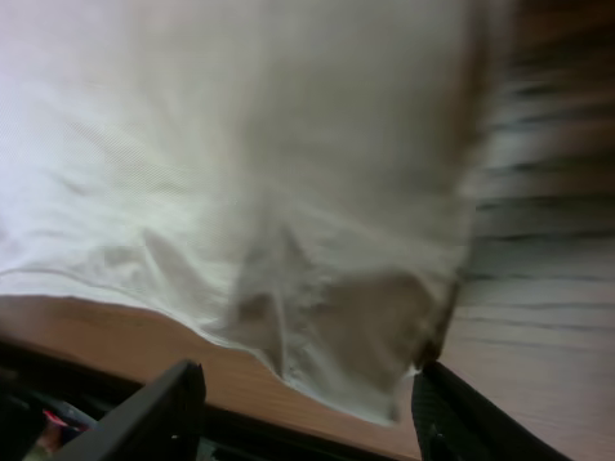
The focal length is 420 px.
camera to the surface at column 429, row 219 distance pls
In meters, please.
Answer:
I'd say 0.086 metres.
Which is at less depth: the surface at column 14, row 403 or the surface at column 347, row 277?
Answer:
That's the surface at column 347, row 277.
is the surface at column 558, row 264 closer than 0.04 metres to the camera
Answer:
No.
